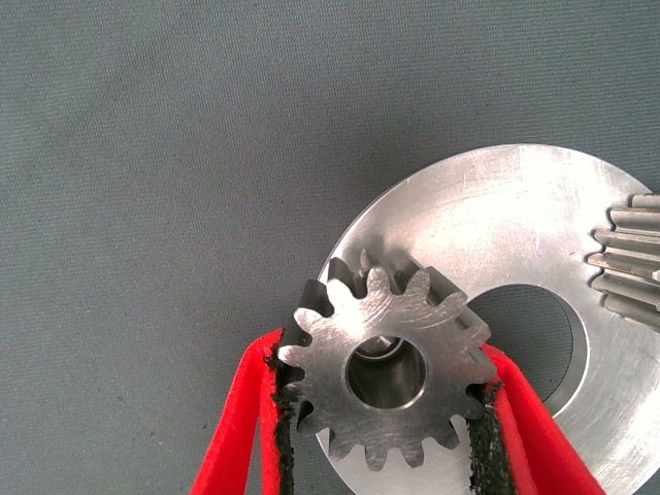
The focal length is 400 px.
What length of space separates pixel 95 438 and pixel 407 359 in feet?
0.35

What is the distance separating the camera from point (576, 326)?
0.13 metres

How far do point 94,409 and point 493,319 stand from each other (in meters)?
0.13

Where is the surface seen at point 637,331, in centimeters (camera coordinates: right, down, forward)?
(9.6, 2.5, 12.6)

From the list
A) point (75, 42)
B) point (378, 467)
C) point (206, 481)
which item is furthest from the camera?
point (75, 42)

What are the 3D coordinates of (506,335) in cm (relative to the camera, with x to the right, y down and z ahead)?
(5.5, 2.7, 13.0)

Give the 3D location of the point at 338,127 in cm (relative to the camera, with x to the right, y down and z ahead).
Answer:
(0.1, -3.6, 11.8)

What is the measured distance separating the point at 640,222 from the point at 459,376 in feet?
0.25

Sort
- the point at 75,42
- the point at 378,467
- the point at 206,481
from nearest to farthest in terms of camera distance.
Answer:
the point at 206,481
the point at 378,467
the point at 75,42

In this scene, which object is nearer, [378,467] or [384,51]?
[378,467]

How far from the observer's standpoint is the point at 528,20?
0.12 meters

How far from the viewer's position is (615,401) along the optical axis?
13.0 cm

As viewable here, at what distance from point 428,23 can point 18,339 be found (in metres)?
0.15

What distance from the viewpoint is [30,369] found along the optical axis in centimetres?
12.1

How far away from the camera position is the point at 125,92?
0.11 metres

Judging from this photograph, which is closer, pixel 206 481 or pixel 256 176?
pixel 206 481

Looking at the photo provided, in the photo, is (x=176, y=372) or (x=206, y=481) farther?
(x=176, y=372)

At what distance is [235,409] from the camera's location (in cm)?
7.0

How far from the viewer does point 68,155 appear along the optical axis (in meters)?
0.11

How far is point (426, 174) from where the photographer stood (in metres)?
0.12

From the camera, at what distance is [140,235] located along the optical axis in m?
0.12

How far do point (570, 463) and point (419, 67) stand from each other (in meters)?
0.10

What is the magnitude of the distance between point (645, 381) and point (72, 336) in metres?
0.18
